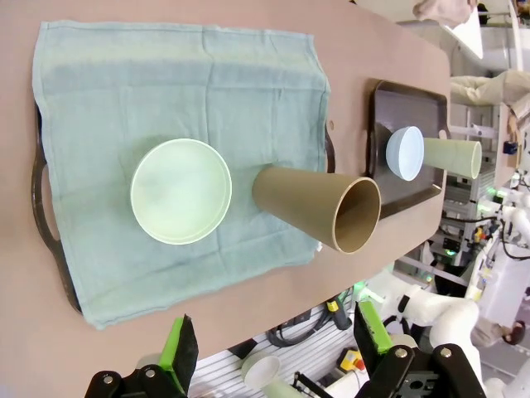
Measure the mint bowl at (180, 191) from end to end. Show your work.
Actual size ≈ 11.9 cm
Opposite edges: (180, 138), (180, 245)
Size in pixels = 245 - 138 = 107 px
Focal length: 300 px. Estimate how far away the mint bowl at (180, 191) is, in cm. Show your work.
Distance from the camera = focal length · actual size / size in pixels = 300 · 11.9 / 107 = 33.4 cm
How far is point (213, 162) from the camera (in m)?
0.352
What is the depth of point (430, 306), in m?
0.745
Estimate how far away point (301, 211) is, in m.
0.335
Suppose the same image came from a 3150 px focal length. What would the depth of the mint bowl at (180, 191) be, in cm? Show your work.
Distance from the camera = focal length · actual size / size in pixels = 3150 · 11.9 / 107 = 350.3 cm
